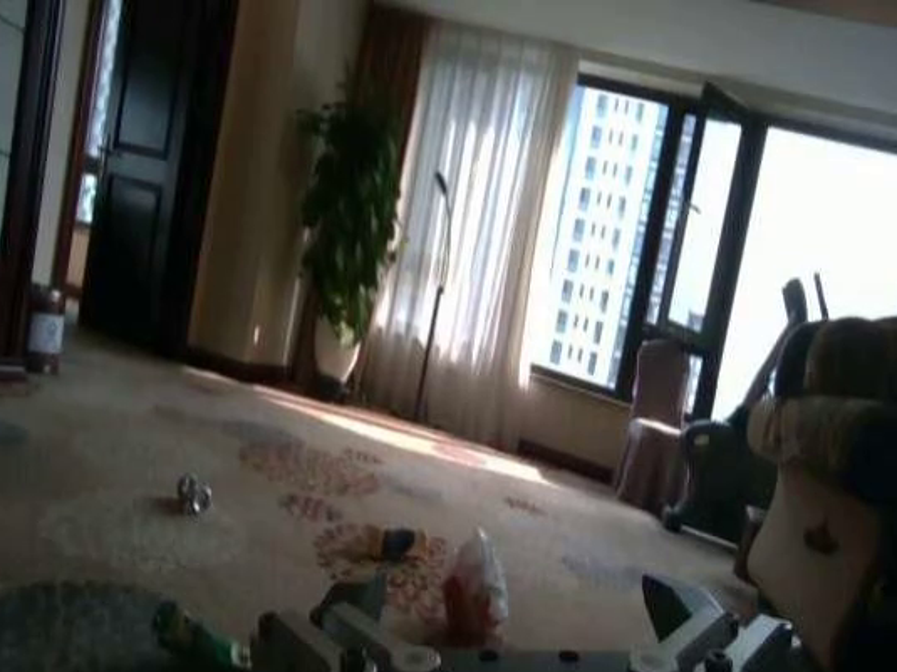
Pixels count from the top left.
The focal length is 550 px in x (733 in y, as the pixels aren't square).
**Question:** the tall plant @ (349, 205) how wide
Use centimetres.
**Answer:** My estimate is 61.0 centimetres.

